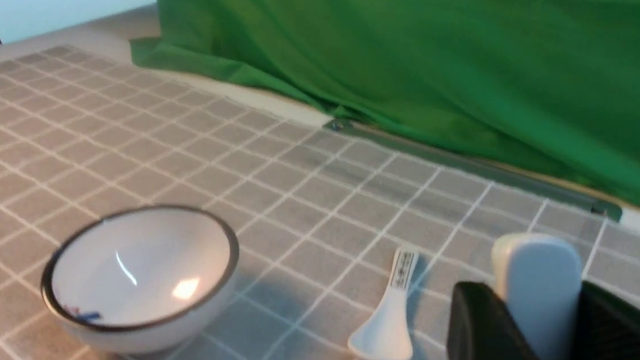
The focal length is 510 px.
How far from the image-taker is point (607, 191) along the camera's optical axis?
0.43 m

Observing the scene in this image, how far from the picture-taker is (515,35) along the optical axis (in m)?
0.44

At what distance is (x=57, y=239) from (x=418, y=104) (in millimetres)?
350

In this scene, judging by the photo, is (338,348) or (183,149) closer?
(338,348)

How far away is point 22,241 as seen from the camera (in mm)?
417

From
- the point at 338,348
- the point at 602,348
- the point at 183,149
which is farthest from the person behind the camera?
the point at 183,149

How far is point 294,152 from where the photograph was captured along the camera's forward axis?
518 millimetres

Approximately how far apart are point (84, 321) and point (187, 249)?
2.93 inches

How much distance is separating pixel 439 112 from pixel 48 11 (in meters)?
0.95

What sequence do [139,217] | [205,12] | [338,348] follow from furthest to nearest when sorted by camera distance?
[205,12], [139,217], [338,348]

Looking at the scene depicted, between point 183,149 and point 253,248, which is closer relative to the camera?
point 253,248

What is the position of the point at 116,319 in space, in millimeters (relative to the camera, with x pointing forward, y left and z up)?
(314, 123, -84)

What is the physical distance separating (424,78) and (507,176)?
0.13 metres

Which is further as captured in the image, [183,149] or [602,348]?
[183,149]

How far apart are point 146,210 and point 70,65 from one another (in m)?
0.48

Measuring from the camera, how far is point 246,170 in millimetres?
493

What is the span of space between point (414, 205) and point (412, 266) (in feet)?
0.26

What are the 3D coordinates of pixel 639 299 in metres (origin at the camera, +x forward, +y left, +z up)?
(0.341, -0.214, -0.080)

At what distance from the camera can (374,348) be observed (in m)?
0.30

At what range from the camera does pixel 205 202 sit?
1.487 feet

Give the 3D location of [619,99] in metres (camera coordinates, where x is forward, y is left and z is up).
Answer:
(0.410, -0.240, 0.064)

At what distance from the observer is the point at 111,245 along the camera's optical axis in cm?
34.6

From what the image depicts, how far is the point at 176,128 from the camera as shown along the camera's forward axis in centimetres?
57.1
